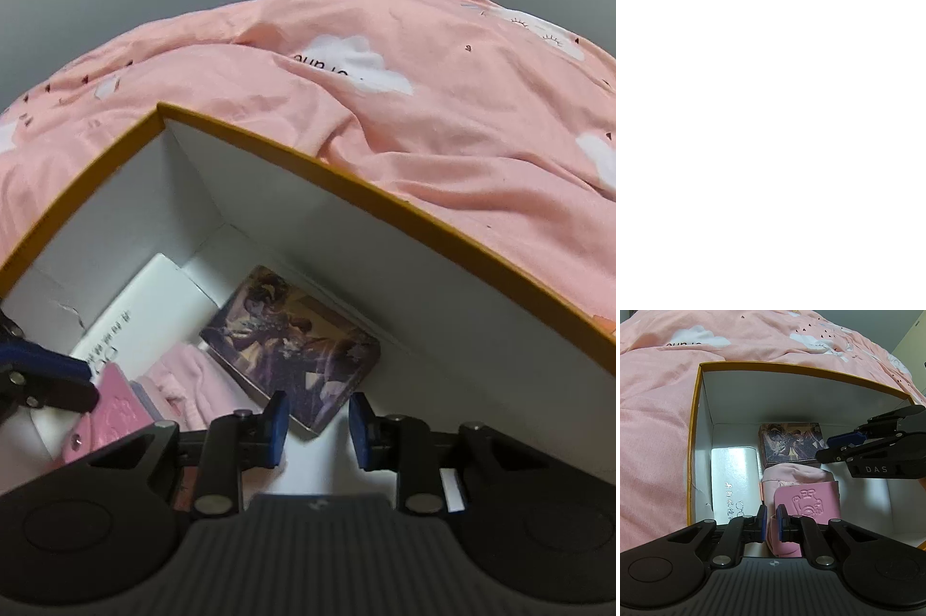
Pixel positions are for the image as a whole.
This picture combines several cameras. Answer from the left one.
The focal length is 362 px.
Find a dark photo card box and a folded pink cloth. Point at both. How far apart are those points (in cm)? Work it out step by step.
Dark photo card box: pixel (291, 353), depth: about 18.6 cm
Folded pink cloth: pixel (188, 377), depth: about 17.5 cm
Offset in the image plane: about 5.5 cm
Depth offset = 18.6 - 17.5 = 1.1 cm
Distance = sqrt(offset in the image plane^2 + depth offset^2) = sqrt(5.5^2 + 1.1^2) = 5.6 cm
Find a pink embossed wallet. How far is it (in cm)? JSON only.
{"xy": [111, 419], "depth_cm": 14.7}
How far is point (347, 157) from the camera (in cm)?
28.0
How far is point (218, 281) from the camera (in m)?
0.238
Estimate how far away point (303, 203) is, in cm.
14.3
